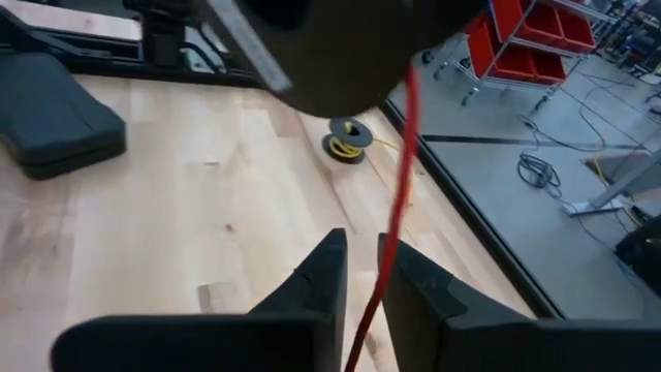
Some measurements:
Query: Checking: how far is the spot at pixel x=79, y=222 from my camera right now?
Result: Estimated at 0.29 m.
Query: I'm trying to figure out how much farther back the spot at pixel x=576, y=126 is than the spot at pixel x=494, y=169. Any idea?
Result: My estimate is 1.18 m.
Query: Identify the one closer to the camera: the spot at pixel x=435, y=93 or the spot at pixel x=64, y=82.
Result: The spot at pixel x=64, y=82 sits closer.
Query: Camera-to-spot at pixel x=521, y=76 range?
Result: 2.91 m from the camera.
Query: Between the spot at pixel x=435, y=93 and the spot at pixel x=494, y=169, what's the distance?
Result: Around 0.93 m, point to point.
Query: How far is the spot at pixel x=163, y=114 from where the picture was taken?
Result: About 0.43 m.
